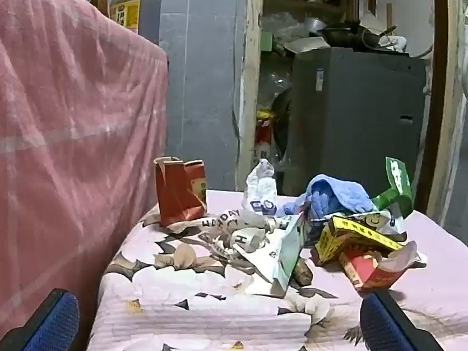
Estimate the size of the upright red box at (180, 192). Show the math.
Physical size: about 7.3 cm
Endpoints: (178, 158), (183, 222)
Size in the image = sqrt((183 - 178)^2 + (222 - 158)^2) = 64 px
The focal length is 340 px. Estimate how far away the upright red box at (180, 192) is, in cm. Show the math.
Depth = focal length * physical size / size in the image = 340 * 7.3 / 64 = 38.8 cm
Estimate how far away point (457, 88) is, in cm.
90.6
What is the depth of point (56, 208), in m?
0.251
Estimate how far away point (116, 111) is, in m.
0.411
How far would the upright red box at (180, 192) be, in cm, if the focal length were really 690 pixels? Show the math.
Depth = focal length * physical size / size in the image = 690 * 7.3 / 64 = 78.7 cm
